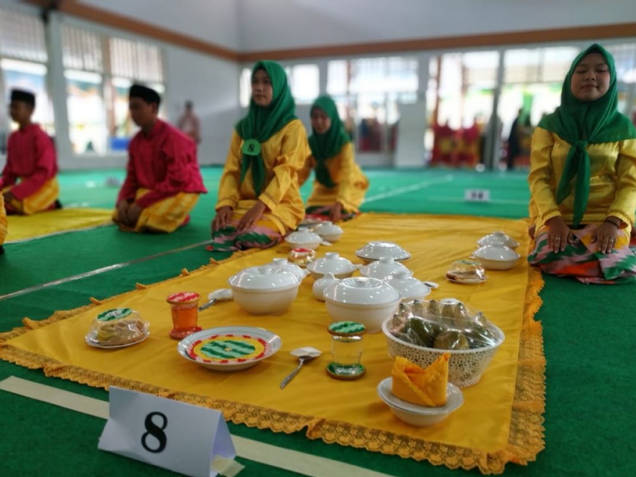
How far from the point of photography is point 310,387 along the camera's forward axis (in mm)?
1172

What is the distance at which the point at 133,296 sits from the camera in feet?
6.19

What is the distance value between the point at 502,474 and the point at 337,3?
12.6 m

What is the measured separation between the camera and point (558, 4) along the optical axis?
33.8ft

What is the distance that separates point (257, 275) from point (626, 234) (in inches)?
67.2

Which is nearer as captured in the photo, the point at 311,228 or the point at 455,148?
the point at 311,228

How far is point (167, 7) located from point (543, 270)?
11.0 m

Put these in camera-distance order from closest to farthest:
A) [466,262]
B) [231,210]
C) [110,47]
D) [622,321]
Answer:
[622,321] < [466,262] < [231,210] < [110,47]

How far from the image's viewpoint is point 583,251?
2.16 m

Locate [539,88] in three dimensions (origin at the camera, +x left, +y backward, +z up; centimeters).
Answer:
(-483, -1097, 328)

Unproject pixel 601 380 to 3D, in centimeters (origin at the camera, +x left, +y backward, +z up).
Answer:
(-71, -126, -36)

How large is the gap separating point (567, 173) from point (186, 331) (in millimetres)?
1772

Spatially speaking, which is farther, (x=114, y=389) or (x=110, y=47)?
(x=110, y=47)

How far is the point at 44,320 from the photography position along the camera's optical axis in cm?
162

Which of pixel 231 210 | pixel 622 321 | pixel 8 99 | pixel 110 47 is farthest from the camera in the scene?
pixel 110 47

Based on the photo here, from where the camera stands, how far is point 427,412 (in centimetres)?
97

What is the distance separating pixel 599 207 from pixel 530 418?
1580 millimetres

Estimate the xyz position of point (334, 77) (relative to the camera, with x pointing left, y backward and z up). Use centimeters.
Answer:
(-42, -1262, 404)

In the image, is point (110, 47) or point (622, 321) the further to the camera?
point (110, 47)

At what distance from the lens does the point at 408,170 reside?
36.5ft

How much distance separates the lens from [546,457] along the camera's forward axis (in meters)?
0.95

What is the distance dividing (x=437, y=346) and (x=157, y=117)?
115 inches

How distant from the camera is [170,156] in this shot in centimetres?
337
